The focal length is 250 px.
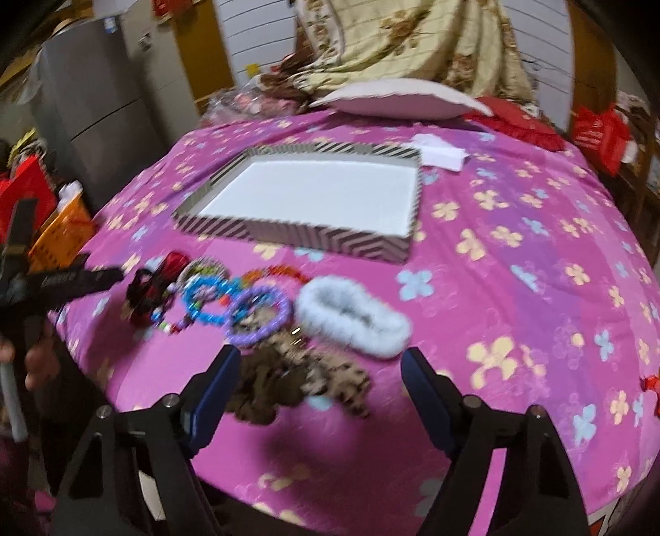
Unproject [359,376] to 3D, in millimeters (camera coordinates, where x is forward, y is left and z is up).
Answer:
(152, -26, -60)

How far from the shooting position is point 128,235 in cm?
39.0

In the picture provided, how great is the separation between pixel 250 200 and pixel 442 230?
0.278 meters

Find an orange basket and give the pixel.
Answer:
(62, 227)

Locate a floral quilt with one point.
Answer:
(413, 41)

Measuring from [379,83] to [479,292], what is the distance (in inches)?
21.97

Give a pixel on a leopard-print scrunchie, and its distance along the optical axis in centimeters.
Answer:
(338, 377), 15.2 centimeters

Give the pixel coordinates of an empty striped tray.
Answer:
(289,231)

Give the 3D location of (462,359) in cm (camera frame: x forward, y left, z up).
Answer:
(17.1, -11.5, -6.2)

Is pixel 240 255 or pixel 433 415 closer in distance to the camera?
pixel 433 415

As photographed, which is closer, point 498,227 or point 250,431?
point 250,431

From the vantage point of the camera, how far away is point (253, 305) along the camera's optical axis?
23.3 cm

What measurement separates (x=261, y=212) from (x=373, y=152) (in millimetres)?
208

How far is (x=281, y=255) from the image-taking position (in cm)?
27.9

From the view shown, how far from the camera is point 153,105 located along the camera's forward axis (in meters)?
1.175

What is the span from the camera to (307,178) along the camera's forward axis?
0.382 meters

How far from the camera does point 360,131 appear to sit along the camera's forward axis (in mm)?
518

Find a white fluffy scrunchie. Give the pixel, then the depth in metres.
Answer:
(355, 316), 0.175 metres

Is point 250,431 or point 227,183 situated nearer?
point 250,431

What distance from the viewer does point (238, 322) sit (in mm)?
218

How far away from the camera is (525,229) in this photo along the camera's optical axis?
24.7cm

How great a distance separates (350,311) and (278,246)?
143 millimetres

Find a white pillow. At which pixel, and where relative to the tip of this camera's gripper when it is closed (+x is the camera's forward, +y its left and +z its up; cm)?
(396, 99), offset (31.8, -17.8, 45.5)
